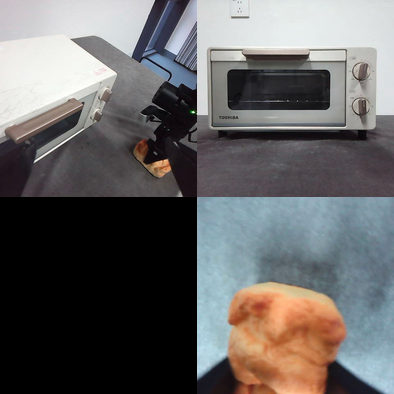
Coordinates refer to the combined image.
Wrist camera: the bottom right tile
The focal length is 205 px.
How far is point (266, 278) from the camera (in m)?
0.12
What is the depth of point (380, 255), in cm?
10.4
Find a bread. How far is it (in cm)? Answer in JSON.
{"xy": [282, 348], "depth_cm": 7.9}
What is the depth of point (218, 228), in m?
0.12
